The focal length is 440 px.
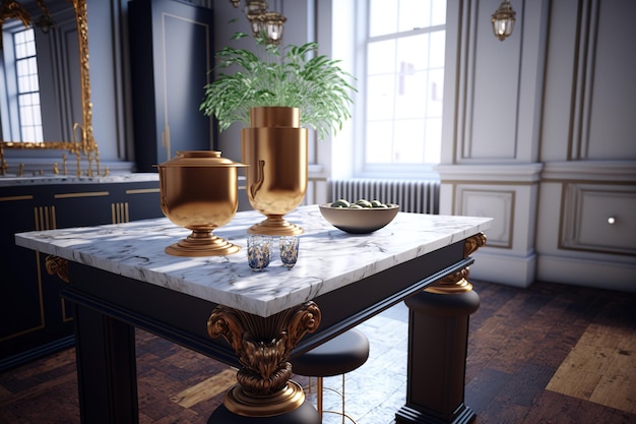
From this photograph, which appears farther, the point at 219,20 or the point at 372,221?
the point at 219,20

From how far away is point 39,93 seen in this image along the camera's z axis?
3.67 metres

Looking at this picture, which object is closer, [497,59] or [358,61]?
[497,59]

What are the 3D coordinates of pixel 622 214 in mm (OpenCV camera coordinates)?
(2464, 16, 3539)

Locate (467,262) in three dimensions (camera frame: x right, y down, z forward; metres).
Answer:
(0.54, 0.18, 1.56)

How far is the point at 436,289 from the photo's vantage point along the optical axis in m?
1.67

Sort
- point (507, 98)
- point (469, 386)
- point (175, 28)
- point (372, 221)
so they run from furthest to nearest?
point (175, 28) → point (507, 98) → point (469, 386) → point (372, 221)

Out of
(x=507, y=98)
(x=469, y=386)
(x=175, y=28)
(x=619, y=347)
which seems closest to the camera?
(x=469, y=386)

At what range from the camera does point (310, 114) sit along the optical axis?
1.55 meters

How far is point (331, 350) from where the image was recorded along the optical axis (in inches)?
54.7

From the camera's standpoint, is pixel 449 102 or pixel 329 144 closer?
pixel 449 102

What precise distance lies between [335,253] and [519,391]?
1571mm

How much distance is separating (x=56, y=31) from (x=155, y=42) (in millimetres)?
898

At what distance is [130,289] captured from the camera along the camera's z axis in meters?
1.02

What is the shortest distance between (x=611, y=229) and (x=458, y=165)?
4.37 feet

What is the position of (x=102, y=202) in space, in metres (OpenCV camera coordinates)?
(-1.48, -0.06, 3.00)

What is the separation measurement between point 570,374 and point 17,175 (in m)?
4.19

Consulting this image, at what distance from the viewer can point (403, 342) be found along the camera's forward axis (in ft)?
8.77

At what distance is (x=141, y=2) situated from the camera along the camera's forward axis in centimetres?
448

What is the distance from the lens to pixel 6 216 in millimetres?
2414

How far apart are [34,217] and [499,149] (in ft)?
11.8

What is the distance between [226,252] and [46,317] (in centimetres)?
213

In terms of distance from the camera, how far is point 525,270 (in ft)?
12.3
